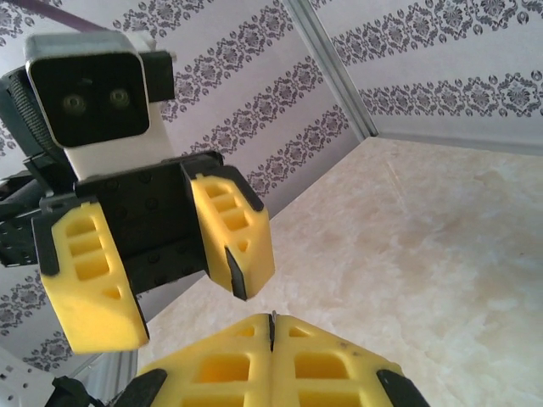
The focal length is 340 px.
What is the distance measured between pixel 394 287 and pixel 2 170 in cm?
72.5

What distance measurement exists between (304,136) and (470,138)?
360 millimetres

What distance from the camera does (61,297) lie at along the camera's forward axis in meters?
0.11

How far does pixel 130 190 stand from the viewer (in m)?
0.17

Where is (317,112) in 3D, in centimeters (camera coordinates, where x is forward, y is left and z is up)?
(81.1, -11.2, 23.0)

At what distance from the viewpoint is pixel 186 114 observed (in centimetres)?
71.5

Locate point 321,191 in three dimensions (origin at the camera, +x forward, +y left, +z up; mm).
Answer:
(745, -112, 35)

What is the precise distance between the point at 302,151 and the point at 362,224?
31.5 centimetres

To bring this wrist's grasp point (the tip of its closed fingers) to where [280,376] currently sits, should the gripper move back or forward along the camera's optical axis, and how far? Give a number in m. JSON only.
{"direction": "back", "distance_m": 0.032}

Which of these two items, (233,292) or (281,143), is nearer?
(233,292)

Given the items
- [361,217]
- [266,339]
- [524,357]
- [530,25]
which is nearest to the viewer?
[266,339]

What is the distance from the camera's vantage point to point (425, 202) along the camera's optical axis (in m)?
0.52

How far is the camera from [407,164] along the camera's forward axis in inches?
24.61

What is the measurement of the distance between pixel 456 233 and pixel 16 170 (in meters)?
0.77

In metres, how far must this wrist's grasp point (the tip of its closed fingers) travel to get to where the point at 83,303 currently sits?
0.06

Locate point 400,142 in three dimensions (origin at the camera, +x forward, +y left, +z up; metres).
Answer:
(0.703, -0.273, 0.137)

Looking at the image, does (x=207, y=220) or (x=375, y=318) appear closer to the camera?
(x=207, y=220)

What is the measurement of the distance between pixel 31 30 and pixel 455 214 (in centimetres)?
77.1

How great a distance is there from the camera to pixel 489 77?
0.48 m

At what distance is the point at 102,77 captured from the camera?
14.0 cm

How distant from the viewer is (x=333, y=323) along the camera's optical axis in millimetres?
444

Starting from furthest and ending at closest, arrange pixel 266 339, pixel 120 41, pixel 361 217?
pixel 361 217
pixel 120 41
pixel 266 339

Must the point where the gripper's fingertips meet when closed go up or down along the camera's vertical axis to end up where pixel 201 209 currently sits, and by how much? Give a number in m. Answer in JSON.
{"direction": "up", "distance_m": 0.034}

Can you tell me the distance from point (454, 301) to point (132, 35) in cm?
39.0

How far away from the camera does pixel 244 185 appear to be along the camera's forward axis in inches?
6.51

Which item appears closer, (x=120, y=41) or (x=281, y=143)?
(x=120, y=41)

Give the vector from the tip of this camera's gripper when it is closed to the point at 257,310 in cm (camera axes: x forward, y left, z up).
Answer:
(46.5, 2.4, -13.8)
